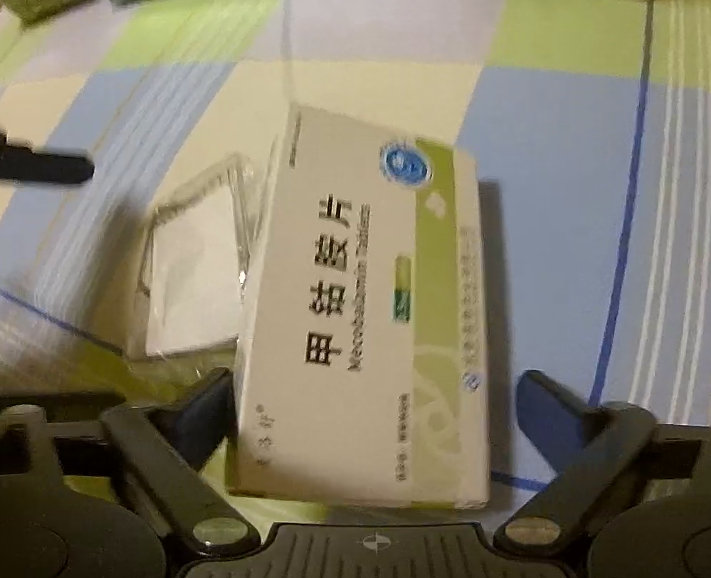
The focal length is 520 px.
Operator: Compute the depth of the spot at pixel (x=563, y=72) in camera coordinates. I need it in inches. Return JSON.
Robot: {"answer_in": 8.4}
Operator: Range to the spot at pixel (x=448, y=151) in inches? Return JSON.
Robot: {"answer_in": 6.3}
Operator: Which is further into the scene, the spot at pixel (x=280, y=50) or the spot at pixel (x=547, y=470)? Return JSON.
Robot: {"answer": "spot at pixel (x=280, y=50)"}
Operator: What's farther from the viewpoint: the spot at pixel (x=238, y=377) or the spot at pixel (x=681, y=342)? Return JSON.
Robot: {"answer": "spot at pixel (x=681, y=342)"}
